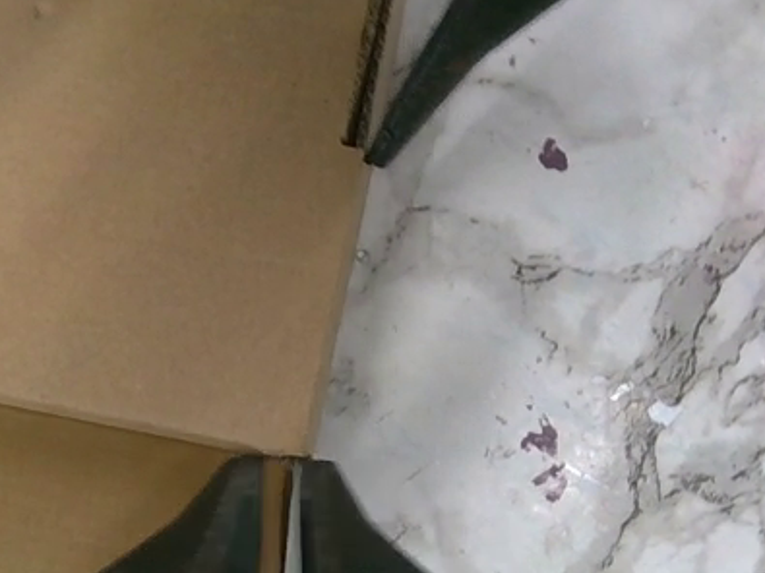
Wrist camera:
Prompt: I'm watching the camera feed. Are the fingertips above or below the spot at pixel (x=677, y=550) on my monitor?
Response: Above.

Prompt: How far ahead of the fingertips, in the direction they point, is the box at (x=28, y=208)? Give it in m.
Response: 0.037 metres.

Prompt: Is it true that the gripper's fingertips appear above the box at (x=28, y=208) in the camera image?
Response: No.

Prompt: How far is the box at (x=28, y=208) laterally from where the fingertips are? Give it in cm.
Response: Left: 4.8 centimetres.

